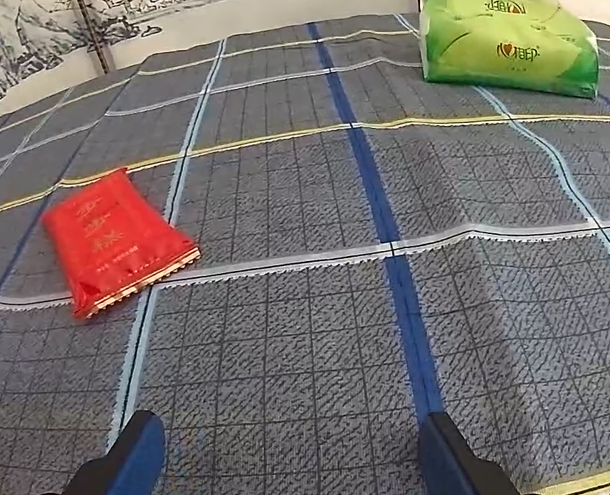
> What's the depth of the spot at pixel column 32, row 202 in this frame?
I'd say 270 mm.
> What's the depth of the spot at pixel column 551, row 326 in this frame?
I'd say 138 mm.
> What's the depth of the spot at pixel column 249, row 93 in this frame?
I'd say 327 mm.
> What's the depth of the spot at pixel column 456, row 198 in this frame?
I'd say 196 mm.
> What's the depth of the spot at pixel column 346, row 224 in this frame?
I'd say 194 mm.
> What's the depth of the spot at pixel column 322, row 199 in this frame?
I'd say 209 mm.
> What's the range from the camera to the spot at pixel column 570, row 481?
It's 97 mm away.
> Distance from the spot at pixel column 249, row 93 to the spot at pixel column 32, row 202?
I'd say 182 mm.
